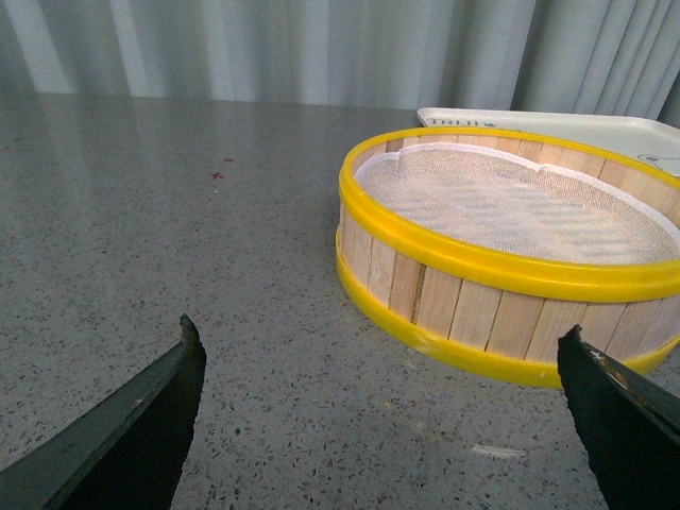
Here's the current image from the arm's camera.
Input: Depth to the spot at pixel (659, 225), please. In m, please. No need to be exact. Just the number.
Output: 0.28
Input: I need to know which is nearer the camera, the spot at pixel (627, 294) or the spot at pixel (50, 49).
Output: spot at pixel (627, 294)
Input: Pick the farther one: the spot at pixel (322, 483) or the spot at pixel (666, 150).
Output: spot at pixel (666, 150)
